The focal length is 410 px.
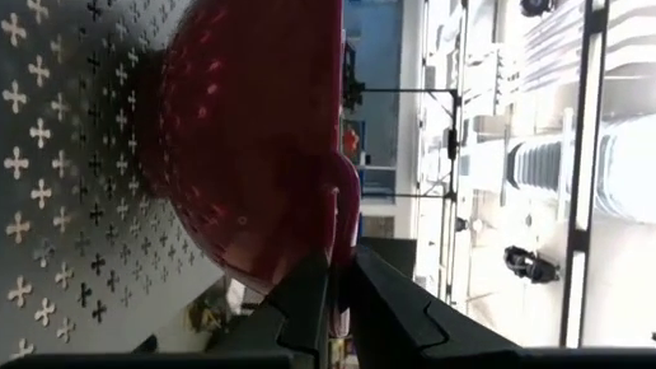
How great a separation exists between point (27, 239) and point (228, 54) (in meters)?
0.070

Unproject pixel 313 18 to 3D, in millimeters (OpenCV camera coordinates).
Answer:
(-4, -41, 103)

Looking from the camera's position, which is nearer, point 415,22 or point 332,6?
point 332,6

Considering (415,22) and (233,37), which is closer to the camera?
(233,37)

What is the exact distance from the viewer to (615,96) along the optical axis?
270.8cm

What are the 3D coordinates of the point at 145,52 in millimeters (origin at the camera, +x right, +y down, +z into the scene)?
(-71, -51, 158)

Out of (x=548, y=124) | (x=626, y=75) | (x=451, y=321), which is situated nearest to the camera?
(x=451, y=321)

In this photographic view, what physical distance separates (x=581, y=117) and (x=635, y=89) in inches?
21.75

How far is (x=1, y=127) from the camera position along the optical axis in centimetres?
9.2

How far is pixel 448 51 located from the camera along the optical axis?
14.372ft

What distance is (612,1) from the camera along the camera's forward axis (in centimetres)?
239.2

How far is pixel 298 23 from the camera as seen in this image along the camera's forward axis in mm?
105

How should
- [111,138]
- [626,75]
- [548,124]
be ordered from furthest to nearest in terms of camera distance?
[548,124] → [626,75] → [111,138]

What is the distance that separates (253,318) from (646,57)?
3121 mm

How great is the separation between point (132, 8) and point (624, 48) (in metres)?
3.006

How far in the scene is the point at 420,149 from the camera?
4526 millimetres

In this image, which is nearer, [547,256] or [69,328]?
[69,328]

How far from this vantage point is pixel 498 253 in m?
4.021

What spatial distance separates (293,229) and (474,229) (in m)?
4.576

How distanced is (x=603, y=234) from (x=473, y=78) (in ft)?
6.891

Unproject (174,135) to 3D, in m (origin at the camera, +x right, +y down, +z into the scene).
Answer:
(-0.046, -0.015, 0.122)

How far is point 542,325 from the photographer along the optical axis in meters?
3.500

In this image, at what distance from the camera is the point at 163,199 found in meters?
0.175
